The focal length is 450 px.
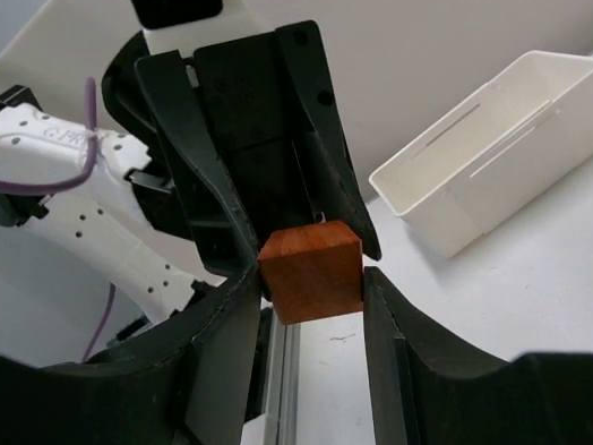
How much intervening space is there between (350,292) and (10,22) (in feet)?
5.093

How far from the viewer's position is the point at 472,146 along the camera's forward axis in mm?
591

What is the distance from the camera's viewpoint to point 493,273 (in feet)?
1.502

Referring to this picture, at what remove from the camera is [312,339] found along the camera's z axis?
59.9 centimetres

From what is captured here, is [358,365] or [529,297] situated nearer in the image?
[529,297]

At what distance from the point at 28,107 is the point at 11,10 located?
1147 millimetres

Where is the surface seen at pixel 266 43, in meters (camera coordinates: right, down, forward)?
(-0.014, -0.083, 0.207)

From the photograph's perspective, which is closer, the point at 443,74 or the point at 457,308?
the point at 457,308

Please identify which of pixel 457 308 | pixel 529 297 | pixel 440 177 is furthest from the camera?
pixel 440 177

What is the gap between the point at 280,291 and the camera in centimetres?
14.3

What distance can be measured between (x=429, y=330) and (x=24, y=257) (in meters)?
2.048

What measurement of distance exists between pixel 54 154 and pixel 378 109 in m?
0.514

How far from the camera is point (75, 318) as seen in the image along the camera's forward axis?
1.947m

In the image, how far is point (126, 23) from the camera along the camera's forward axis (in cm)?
66.9

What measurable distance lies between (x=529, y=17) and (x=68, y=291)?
6.221 feet

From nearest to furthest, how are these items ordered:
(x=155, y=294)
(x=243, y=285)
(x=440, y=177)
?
1. (x=243, y=285)
2. (x=155, y=294)
3. (x=440, y=177)

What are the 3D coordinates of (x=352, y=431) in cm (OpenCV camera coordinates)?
(5.6, 21.0, 44.3)

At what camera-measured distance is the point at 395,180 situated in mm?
603

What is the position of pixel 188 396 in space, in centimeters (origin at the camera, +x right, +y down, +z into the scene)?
(-1.7, 2.8, 7.3)

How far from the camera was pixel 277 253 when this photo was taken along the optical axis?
0.464 ft

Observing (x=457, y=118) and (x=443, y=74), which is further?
(x=443, y=74)

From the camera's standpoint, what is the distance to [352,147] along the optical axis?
0.783 meters

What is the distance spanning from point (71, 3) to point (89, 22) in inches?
1.25
